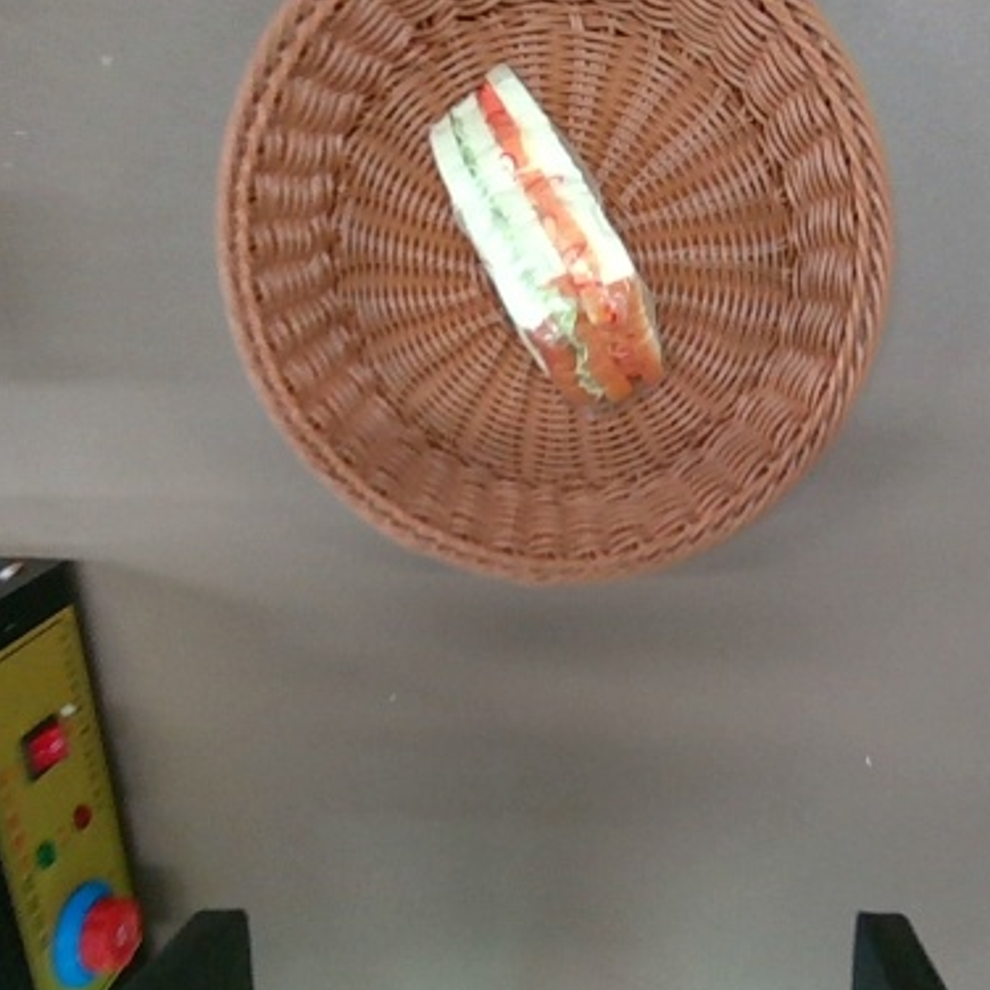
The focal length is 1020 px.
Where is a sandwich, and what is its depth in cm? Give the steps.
Location: (572, 296)
Edge pixels: (471, 96), (625, 395)
Size in the image = √((625 - 471)² + (395 - 96)²) = 336 px
Real size ≈ 13.5 cm
Distance from the camera = focal length · real size / size in the image = 1020 · 13.5 / 336 = 41.0 cm
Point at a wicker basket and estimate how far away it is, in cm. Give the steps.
Location: (696, 80)
Edge pixels: (222, 268), (888, 268)
Size in the image = 888 - 222 = 666 px
Real size ≈ 29.1 cm
Distance from the camera = focal length · real size / size in the image = 1020 · 29.1 / 666 = 44.6 cm
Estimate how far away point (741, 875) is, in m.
0.618
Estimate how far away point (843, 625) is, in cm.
55.6
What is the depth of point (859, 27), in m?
0.453
